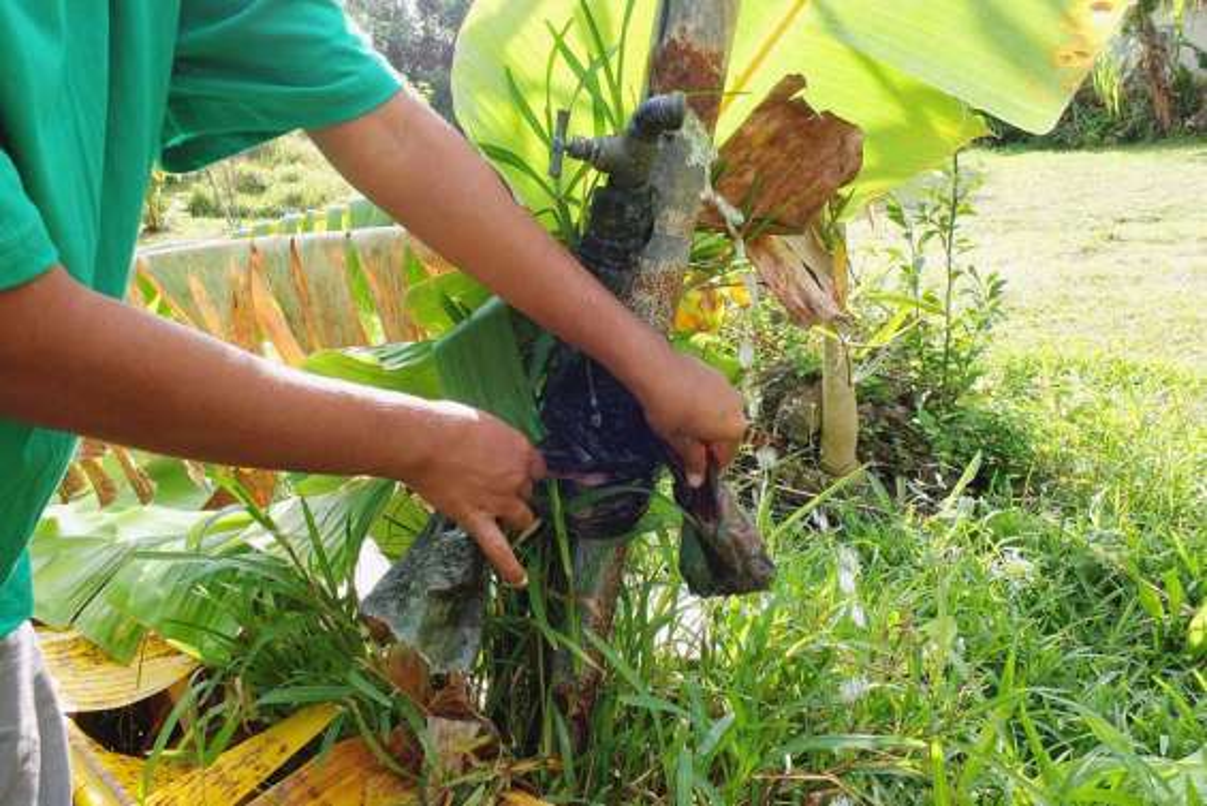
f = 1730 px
Prompt: The green banana leaf seen at (171,561) is how far from the camera in feet? Leave out the unit.
Response: 5.9

